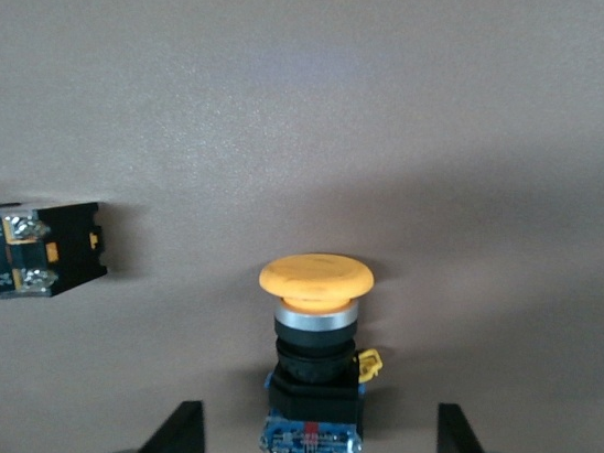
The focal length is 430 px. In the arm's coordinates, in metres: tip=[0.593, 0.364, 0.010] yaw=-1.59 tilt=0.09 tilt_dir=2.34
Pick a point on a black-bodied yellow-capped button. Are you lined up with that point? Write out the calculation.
Black-bodied yellow-capped button: at (315, 325)
Going straight down, the gripper lands at: (325, 417)
Error right in the image ≈ 0.000 m
Error up in the image ≈ 0.042 m
Image right, in the arm's axes = (cos(yaw), sin(yaw)) = (cos(-1.59), sin(-1.59)) = (-0.019, -1.000)
Image up, in the arm's axes = (-sin(yaw), cos(yaw)) = (1.000, -0.019)
Move = error right * image right + error up * image up = 0.000 * (-0.019, -1.000) + 0.042 * (1.000, -0.019) = (0.042, -0.001) m
New position = tip + move = (0.593, 0.364) + (0.042, -0.001) = (0.635, 0.363) m
Distance to move = sqrt(0.042^2 + (-0.001)^2) = 0.042 m
Lined up (within 0.02 m)? 0.042 >= 0.02, so no
